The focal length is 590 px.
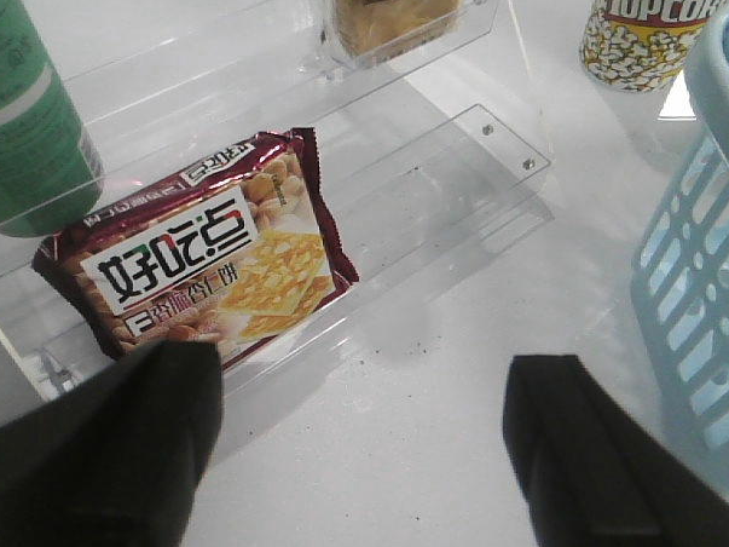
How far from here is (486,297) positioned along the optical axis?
0.41 m

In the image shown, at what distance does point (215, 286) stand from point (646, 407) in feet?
0.88

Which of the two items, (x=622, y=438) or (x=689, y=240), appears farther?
(x=689, y=240)

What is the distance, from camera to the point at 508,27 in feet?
1.86

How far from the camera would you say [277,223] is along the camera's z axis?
317 mm

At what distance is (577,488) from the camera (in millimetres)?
77

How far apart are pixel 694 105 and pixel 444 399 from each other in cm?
20.9

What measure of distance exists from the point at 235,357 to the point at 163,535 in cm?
27.5

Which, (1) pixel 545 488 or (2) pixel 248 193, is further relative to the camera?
(2) pixel 248 193

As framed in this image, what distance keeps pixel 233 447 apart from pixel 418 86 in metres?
0.34

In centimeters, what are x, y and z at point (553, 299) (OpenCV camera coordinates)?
(12.9, 1.8, 40.6)

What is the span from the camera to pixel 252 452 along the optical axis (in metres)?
0.35

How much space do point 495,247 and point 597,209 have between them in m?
0.09

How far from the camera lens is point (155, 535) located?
78 millimetres

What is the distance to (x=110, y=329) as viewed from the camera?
0.964ft

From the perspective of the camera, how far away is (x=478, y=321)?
39.6 centimetres

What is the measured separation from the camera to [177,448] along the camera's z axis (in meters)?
0.09

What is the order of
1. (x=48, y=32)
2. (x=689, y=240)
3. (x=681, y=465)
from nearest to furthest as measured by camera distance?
(x=681, y=465), (x=689, y=240), (x=48, y=32)

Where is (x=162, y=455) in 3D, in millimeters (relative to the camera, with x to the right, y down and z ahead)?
(-28, 25, 83)

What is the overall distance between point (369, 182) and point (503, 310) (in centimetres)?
14.4

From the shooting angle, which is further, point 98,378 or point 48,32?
point 48,32

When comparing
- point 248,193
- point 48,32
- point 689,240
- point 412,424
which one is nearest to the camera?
point 248,193

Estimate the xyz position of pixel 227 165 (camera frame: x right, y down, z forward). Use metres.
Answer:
(-0.069, -0.054, 0.298)
